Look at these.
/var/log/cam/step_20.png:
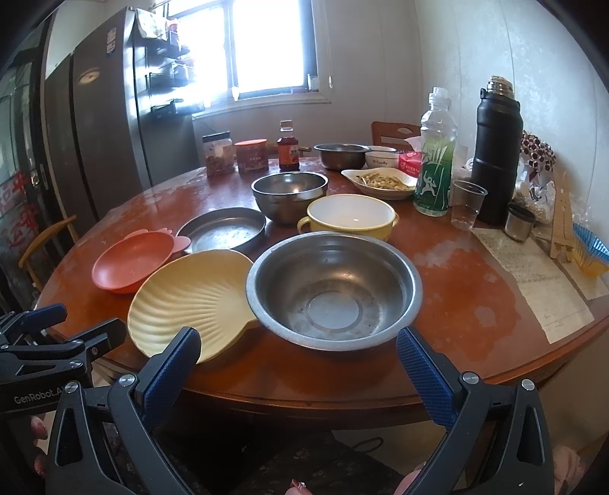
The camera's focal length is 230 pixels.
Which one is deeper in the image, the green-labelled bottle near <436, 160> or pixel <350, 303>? green-labelled bottle near <436, 160>
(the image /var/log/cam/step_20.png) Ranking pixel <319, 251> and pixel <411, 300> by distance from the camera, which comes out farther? pixel <319, 251>
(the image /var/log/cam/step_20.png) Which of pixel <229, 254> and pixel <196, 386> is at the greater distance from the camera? pixel <229, 254>
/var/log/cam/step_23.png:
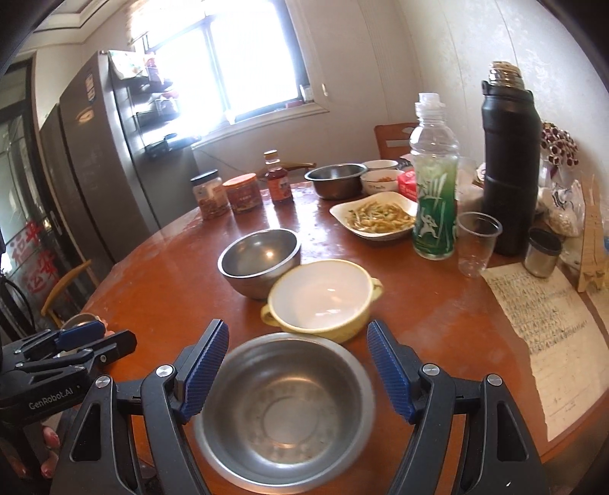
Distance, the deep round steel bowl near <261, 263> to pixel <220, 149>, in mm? 1337
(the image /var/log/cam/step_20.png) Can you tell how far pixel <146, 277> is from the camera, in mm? 229
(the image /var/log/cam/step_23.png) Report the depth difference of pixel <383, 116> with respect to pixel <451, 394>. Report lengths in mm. 1111
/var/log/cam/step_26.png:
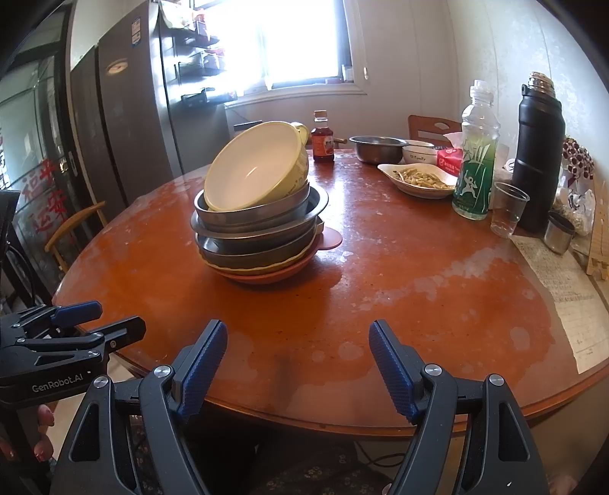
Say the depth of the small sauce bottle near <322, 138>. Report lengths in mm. 582
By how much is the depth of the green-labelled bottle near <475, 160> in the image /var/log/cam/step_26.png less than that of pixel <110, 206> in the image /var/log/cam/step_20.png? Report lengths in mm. 701
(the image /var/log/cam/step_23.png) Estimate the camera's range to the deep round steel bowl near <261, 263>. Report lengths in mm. 356
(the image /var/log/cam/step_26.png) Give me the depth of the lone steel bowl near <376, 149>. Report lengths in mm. 533
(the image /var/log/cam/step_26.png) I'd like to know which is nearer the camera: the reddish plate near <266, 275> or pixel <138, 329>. pixel <138, 329>
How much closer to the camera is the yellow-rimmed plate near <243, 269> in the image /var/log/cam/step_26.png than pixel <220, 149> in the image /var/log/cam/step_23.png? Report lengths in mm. 1164
